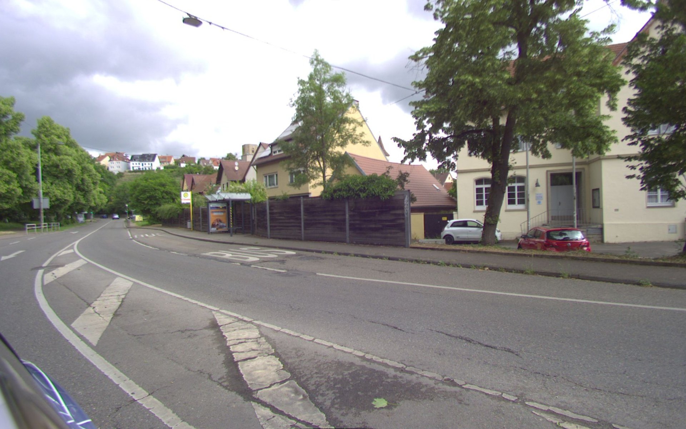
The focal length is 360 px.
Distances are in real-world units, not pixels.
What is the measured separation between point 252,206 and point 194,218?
11044 mm

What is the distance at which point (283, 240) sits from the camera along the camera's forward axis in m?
18.4

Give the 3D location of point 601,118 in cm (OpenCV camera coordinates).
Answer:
(899, -316, 1215)

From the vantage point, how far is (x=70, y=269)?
10829 millimetres

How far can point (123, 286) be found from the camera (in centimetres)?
804

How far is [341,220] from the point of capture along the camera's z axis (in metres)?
15.4

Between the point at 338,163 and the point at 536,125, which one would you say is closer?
the point at 536,125

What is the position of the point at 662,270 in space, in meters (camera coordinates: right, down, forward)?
(6.77, 1.16, 7.44)

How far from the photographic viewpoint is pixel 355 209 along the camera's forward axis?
14.8m

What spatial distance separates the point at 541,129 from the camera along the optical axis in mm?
13498

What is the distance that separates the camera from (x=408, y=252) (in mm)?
11948

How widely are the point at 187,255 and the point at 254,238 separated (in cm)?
582

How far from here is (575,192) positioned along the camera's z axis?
22.8 metres

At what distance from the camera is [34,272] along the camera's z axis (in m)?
10.2

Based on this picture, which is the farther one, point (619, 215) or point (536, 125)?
point (619, 215)

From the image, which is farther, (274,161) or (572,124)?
(274,161)

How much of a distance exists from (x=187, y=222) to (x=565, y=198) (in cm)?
3227

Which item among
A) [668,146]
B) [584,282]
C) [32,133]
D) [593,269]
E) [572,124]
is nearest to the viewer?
[584,282]

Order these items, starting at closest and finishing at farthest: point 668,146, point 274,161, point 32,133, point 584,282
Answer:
point 584,282, point 668,146, point 274,161, point 32,133

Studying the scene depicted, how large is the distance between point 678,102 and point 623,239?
1386 cm

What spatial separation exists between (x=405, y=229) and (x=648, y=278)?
7.14 m

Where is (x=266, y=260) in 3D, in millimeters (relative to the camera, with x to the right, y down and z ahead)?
(-2432, 1565, 12138)

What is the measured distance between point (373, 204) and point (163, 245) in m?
13.3
